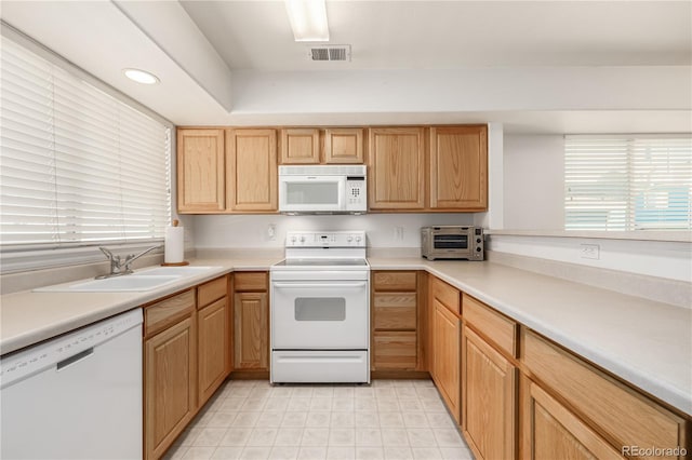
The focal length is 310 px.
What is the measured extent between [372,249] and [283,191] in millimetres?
1013

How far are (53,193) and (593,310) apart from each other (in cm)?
241

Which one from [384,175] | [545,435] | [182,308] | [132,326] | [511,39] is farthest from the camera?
[384,175]

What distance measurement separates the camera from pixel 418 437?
1.76m

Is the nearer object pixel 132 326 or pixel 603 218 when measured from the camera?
pixel 132 326

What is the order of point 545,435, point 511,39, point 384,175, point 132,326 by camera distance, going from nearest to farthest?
point 545,435
point 132,326
point 511,39
point 384,175

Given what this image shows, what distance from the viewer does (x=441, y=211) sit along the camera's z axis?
2.71 meters

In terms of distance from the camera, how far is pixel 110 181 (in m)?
1.98

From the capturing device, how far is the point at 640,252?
122 cm

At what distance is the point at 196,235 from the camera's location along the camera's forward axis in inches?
120

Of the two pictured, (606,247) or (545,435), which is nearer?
(545,435)

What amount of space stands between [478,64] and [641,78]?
1.28 metres

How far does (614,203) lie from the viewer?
3.17m

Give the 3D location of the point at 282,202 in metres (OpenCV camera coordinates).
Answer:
(-0.54, -0.24, 2.64)

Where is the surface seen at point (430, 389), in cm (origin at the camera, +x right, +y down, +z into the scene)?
(63, 119, 230)

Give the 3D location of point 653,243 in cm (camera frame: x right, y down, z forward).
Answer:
(117, 5, 117)

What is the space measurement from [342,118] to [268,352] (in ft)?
6.44

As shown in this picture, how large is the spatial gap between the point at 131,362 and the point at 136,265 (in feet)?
3.77

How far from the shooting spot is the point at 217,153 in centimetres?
271

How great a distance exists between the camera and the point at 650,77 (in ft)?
7.82

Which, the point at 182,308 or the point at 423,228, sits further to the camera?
the point at 423,228

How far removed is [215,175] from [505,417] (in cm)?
262

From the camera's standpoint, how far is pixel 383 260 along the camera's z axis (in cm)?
270
